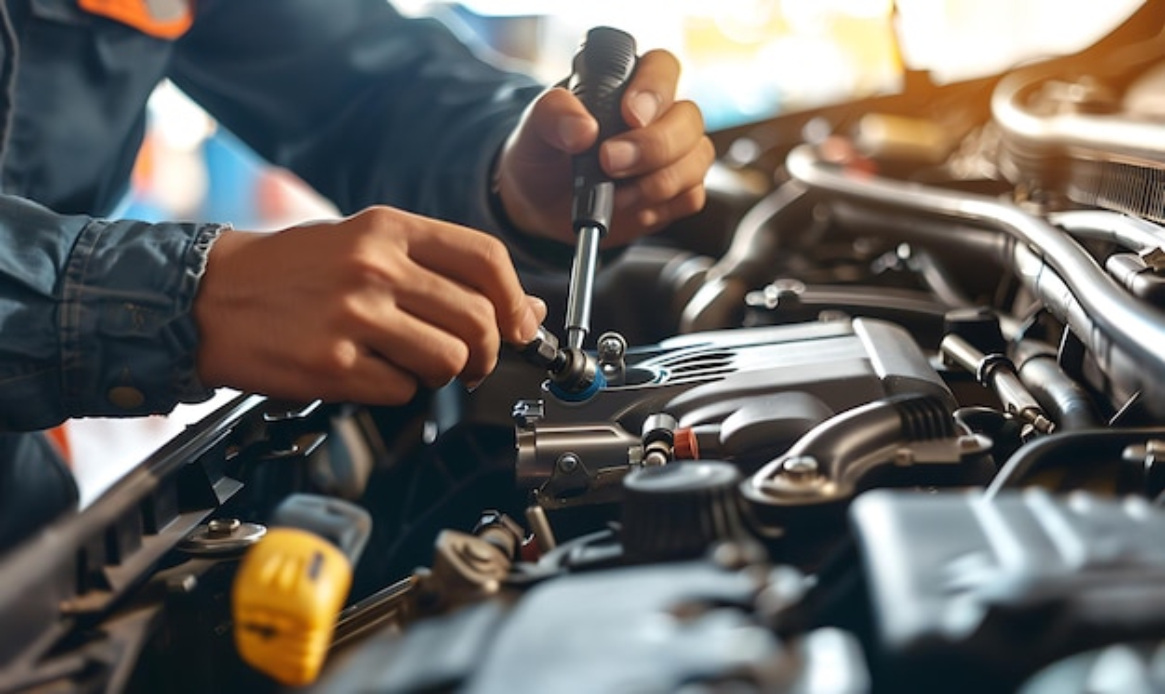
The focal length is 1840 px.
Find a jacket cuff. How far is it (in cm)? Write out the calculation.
Position in the image: (133, 317)
Opposite edges: (114, 415), (149, 224)
Span in the image = √((149 - 114)² + (415 - 224)²) = 194 px
Real span ≈ 9.0 cm
Depth = focal length · real span / span in the image = 1840 · 9.0 / 194 = 85.4 cm
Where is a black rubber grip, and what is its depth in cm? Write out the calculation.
Position in the image: (603, 105)
Opposite edges: (590, 226), (607, 26)
Span in the image = √((607 - 590)² + (226 - 26)²) = 201 px
Real span ≈ 11.1 cm
Depth = focal length · real span / span in the image = 1840 · 11.1 / 201 = 101.6 cm
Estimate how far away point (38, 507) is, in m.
1.116
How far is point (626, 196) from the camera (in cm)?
107.7
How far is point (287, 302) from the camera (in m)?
0.799
